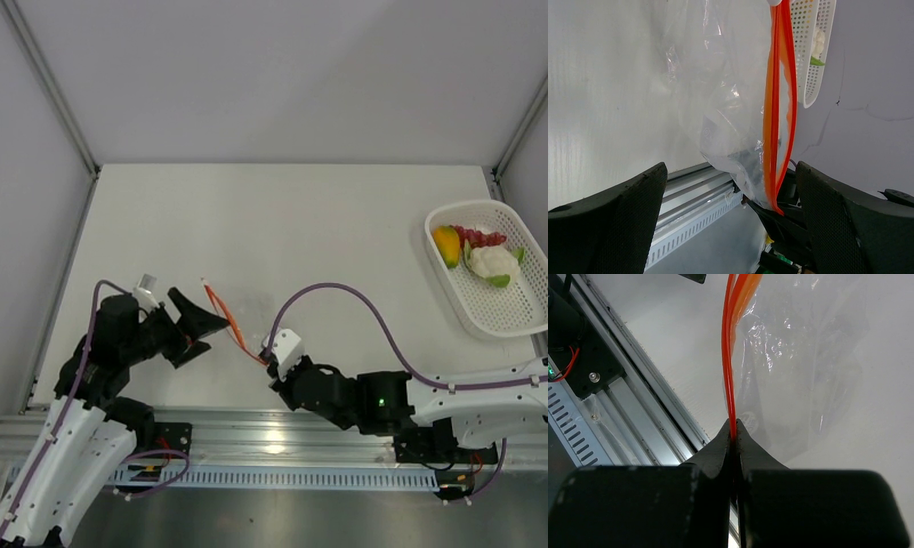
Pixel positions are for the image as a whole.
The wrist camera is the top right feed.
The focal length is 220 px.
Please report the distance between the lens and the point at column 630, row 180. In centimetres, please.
10.8
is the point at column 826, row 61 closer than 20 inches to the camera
No
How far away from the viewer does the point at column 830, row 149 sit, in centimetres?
82.9
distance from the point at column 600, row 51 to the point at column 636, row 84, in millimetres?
52
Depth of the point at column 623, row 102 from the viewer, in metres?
0.252
